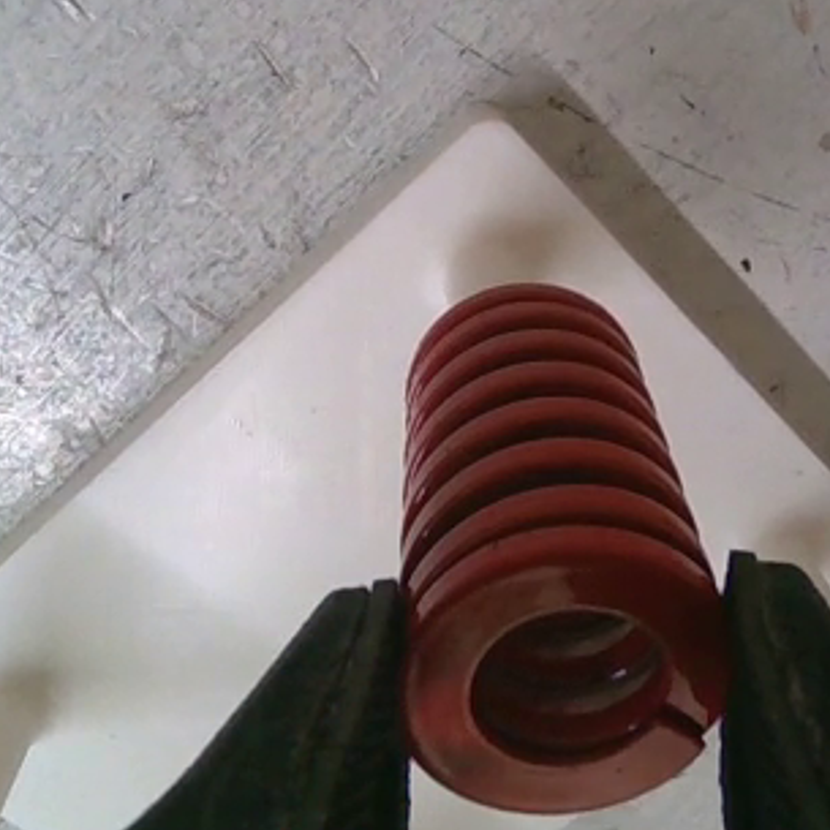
The real-world width of the large red spring is close to 2.7 cm.
The depth of the large red spring is 9.7 cm.
